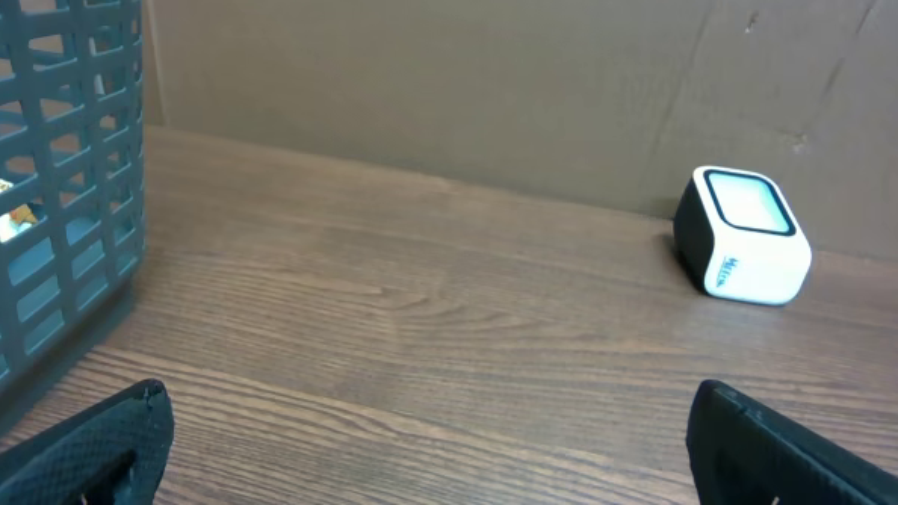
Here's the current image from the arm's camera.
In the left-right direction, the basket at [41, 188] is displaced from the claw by 18.1 cm to the left.
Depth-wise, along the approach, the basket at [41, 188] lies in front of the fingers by 14.6 cm.
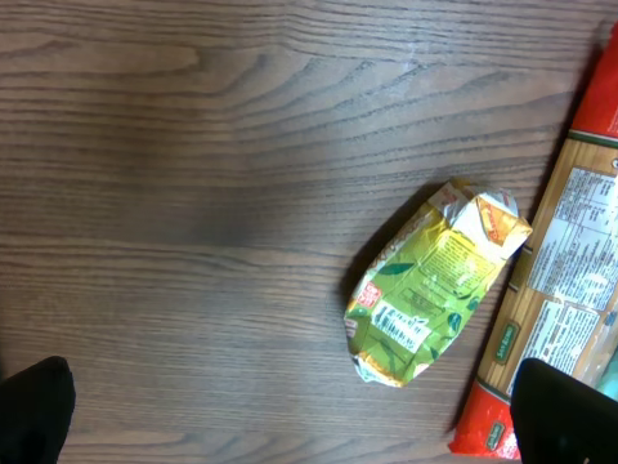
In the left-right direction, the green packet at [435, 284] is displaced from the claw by 8.8 cm to the right.
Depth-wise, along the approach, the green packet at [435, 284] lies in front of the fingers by 13.8 cm.
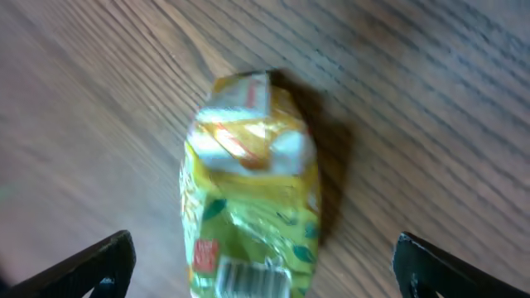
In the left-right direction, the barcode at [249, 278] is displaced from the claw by 0.6 cm to the left.
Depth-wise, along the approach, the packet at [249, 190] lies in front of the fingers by 2.3 cm.
